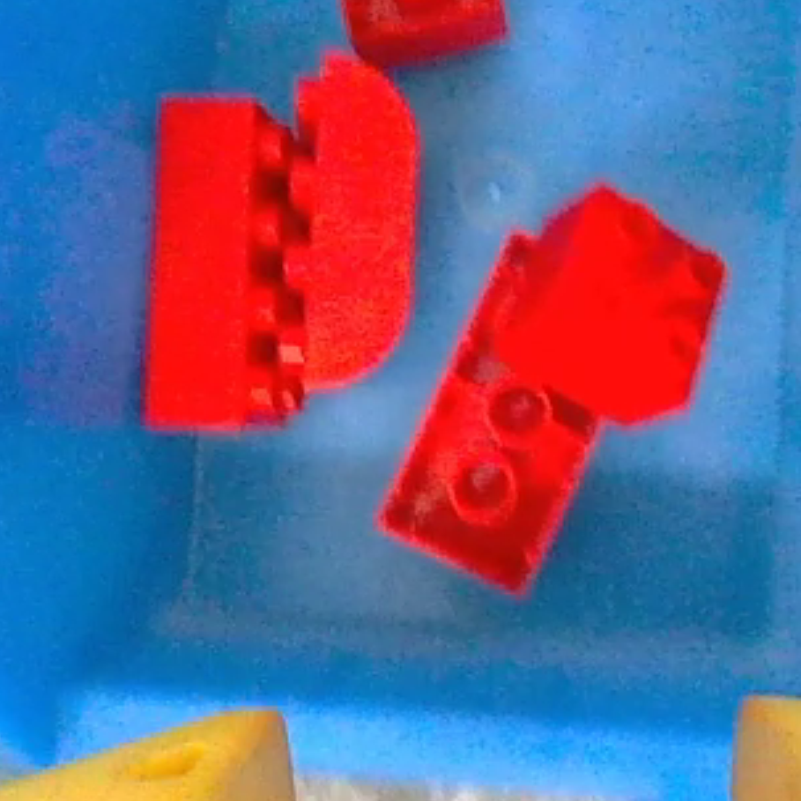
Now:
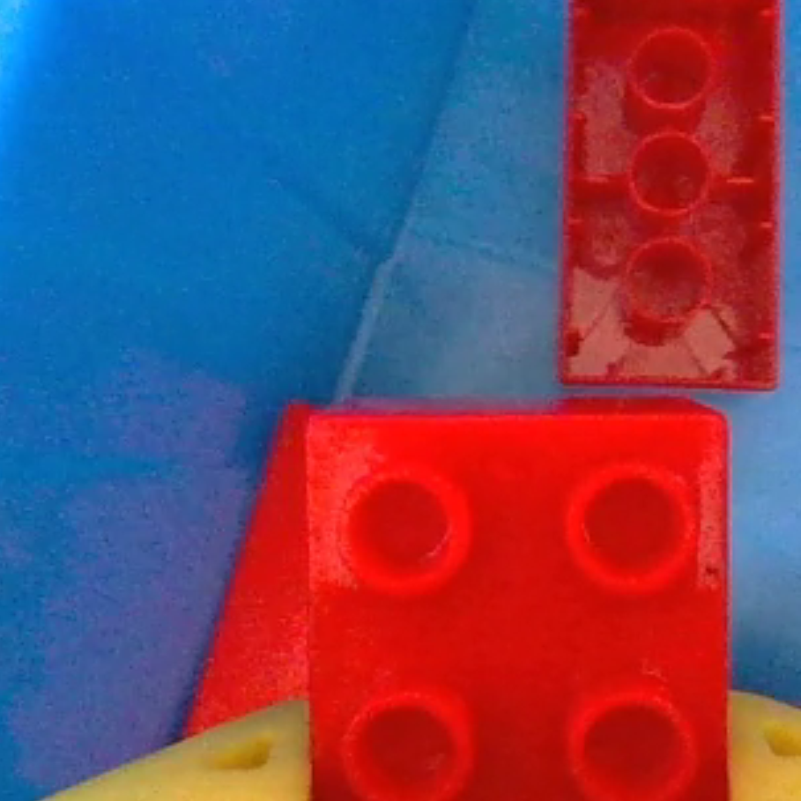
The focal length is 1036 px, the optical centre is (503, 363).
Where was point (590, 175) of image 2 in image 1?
out of view
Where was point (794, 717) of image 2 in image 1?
moved
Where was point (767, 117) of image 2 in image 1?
out of view
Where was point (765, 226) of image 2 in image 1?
out of view
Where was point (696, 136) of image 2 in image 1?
out of view
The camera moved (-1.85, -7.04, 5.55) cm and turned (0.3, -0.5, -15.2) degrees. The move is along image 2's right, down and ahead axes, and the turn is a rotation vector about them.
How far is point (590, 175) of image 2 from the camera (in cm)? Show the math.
Match in image 1: out of view, so can't triangulate
Depth ~ 15.4 cm
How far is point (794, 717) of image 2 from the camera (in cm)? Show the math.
Match in image 1: it moved, so can't triangulate
Depth ~ 8.4 cm
